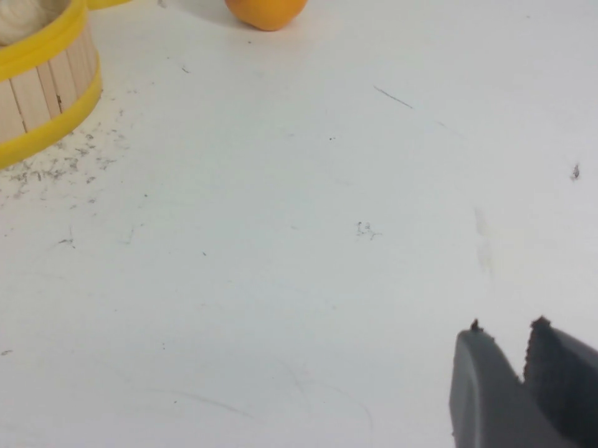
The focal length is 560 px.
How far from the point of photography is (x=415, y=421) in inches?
9.13

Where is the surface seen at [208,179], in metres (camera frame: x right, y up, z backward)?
(-0.055, 0.027, -0.343)

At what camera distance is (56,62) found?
0.344 metres

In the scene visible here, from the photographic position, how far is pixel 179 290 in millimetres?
277

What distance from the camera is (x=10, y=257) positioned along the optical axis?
28.7 cm

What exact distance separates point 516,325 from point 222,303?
0.141m

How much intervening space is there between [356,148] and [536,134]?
12.9 cm

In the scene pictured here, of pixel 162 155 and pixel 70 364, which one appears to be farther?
pixel 162 155

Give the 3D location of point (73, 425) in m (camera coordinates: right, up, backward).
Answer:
(-0.090, -0.080, -0.222)

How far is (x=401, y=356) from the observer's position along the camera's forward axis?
256 millimetres

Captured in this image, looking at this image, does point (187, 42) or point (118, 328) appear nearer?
point (118, 328)

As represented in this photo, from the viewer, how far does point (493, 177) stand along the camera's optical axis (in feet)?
1.179

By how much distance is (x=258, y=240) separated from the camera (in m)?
0.306

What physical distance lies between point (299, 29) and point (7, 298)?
348 mm

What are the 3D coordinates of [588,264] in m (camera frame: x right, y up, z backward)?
(0.154, -0.022, -0.306)

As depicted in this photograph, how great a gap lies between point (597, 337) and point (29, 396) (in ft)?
0.836

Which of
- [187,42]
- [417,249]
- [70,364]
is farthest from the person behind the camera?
[187,42]

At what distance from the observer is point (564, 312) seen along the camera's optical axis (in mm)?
280

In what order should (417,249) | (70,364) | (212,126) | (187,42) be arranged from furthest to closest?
(187,42), (212,126), (417,249), (70,364)

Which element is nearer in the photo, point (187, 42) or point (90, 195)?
point (90, 195)

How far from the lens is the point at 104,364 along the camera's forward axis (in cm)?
24.4

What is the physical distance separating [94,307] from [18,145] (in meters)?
0.136

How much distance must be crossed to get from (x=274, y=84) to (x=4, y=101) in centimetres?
19.0
